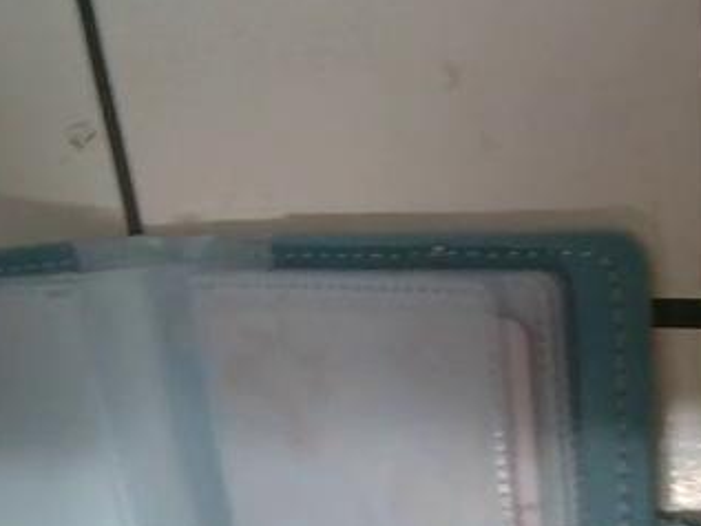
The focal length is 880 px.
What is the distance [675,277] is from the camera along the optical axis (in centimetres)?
10.7

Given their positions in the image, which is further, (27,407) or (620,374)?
(27,407)

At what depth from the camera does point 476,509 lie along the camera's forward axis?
0.424 ft

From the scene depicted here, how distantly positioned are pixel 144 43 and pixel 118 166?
0.072ft

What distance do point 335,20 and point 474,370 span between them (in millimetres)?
53

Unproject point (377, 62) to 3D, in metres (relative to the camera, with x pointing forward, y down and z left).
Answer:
(0.124, -0.027, -0.004)

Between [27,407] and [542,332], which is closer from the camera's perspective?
[542,332]

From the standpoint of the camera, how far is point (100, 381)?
0.162 meters

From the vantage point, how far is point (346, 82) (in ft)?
0.419

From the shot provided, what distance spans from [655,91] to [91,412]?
113mm

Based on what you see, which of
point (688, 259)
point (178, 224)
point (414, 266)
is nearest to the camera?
point (688, 259)

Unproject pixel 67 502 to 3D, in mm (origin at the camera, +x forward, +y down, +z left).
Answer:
(172, 46, 53)

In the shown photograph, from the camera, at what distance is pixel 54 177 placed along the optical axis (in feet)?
0.545

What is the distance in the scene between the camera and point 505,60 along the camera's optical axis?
0.373 ft

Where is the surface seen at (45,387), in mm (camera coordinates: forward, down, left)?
(168, 23, 55)

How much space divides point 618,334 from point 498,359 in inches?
0.77

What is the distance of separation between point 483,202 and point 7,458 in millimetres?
110

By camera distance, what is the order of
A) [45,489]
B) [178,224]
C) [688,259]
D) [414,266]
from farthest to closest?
[45,489]
[178,224]
[414,266]
[688,259]

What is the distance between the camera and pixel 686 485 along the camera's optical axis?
0.112m

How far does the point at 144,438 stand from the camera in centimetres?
15.9

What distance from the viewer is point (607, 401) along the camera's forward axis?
0.363 feet

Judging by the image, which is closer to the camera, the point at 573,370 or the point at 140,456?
the point at 573,370

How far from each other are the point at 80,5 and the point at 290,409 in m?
0.073
